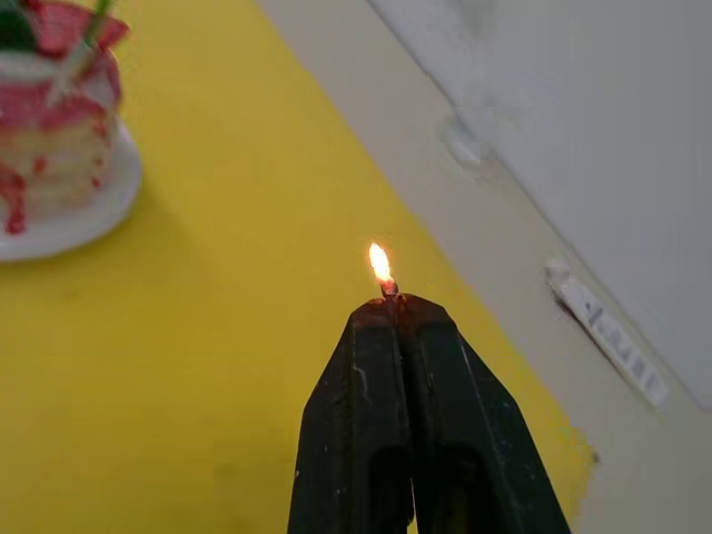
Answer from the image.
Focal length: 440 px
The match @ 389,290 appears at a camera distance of 10.1 cm.
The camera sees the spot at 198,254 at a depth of 23.8 cm.
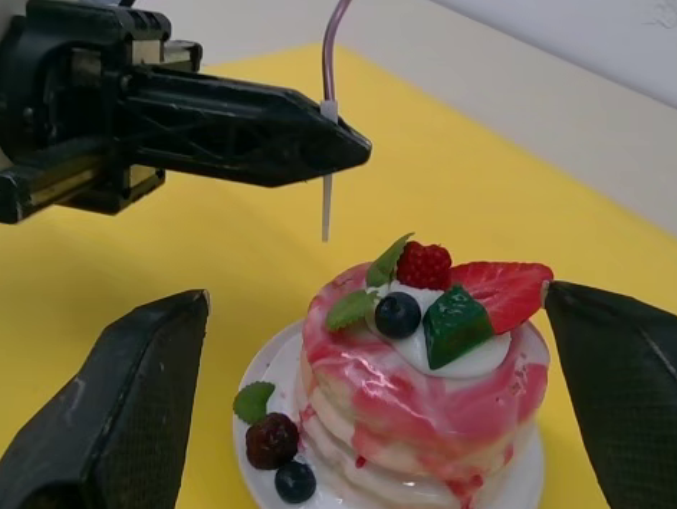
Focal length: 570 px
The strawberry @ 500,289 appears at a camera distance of 18.7 cm.
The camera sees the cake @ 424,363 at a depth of 17.2 cm.
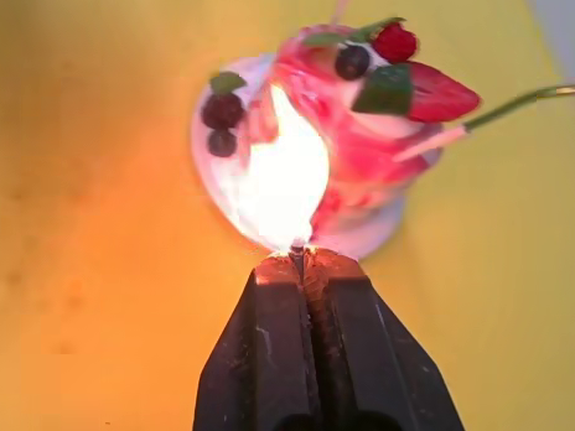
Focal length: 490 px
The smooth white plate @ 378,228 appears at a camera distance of 25.0 cm.
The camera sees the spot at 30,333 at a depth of 17.9 cm.
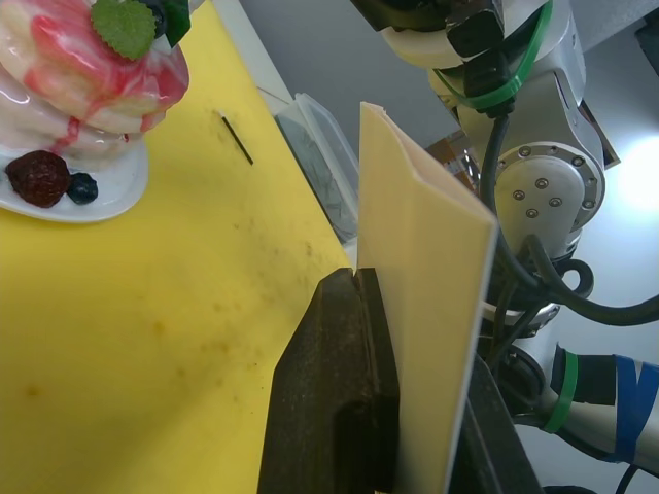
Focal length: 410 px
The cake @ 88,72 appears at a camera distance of 13.0 cm.
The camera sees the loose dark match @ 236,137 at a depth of 35.7 cm.
